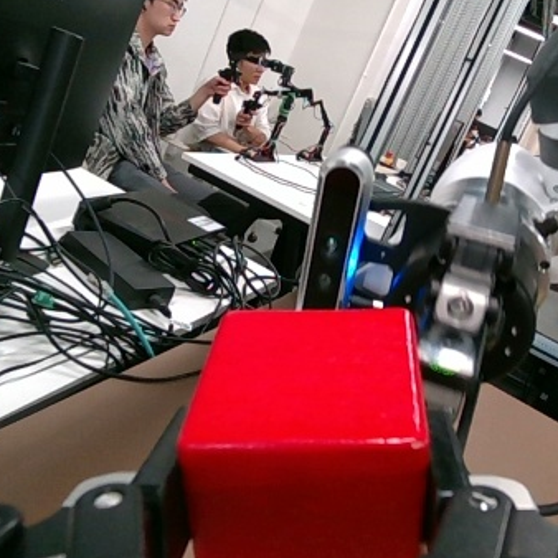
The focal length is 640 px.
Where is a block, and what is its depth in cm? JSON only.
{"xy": [302, 471], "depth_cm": 11.9}
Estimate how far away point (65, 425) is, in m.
0.630
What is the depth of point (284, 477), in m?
0.120
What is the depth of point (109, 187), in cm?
137.7
